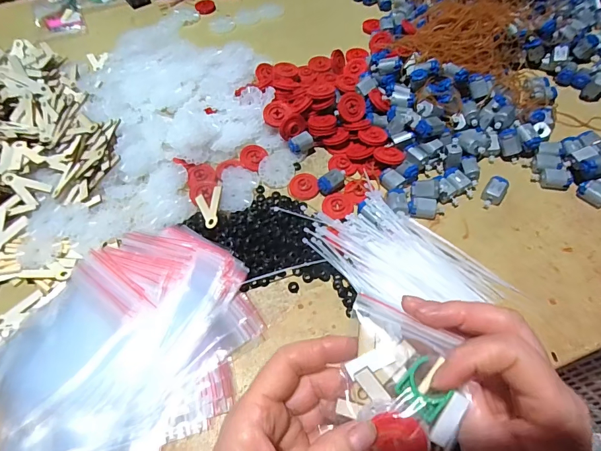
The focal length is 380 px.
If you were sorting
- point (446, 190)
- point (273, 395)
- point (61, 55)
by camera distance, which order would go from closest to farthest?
point (273, 395) < point (446, 190) < point (61, 55)

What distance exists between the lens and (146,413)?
0.30m

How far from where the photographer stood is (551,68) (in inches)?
19.60

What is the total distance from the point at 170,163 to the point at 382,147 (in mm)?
235

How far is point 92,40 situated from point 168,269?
0.44 m

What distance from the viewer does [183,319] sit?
33.5 centimetres

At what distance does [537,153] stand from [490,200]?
87 mm

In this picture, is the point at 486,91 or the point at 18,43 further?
the point at 18,43

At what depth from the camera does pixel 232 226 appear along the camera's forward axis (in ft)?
1.25

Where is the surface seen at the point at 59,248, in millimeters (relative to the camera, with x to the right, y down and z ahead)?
(-240, 23, 383)

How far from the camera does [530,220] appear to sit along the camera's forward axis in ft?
1.25

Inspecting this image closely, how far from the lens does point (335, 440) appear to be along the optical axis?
0.20m

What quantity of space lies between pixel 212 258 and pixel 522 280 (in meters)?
0.28

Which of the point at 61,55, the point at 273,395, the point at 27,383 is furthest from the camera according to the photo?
the point at 61,55

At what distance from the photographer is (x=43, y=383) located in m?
0.31

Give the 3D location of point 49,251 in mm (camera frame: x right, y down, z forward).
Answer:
(-250, 26, 383)

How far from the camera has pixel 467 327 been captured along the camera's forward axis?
0.22 meters

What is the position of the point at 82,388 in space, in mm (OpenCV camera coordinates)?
(-172, 129, 304)

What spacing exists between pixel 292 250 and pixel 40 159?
0.30 m

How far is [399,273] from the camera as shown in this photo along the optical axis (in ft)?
1.12

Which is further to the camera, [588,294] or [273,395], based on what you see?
[588,294]

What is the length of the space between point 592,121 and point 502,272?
0.814 feet

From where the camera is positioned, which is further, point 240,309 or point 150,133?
point 150,133
